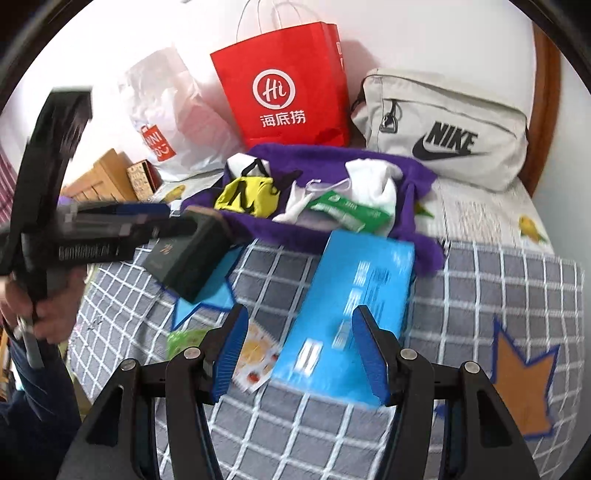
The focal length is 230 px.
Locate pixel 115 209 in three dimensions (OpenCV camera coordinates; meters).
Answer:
(-0.170, -0.038, 0.155)

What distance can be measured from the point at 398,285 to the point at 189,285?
24.5 cm

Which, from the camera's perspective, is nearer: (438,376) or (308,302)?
(438,376)

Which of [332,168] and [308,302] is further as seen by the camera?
[332,168]

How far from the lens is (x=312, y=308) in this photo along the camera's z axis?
0.186m

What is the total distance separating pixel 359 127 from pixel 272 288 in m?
0.343

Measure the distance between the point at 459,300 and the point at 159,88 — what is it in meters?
0.605

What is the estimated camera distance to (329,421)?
0.166 m

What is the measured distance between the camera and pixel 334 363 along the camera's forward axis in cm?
15.2

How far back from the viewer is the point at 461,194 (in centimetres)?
30.7

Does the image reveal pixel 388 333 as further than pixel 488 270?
No

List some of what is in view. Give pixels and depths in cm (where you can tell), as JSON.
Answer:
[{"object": "grey Nike bag", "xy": [443, 129], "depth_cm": 27.8}, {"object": "red paper bag", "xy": [284, 89], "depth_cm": 33.8}, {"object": "purple towel", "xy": [314, 155], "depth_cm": 40.9}, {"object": "green packet", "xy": [351, 212], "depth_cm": 28.2}, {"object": "grey checked blanket", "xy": [498, 288]}, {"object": "yellow pouch", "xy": [248, 196], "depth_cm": 35.3}]

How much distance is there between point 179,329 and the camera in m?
0.255

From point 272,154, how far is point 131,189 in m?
0.803

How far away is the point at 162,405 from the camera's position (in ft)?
0.628

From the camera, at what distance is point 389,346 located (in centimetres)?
8.0

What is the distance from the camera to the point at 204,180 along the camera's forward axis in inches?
19.05

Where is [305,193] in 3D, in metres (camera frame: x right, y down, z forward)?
(0.008, -0.090, 0.348)
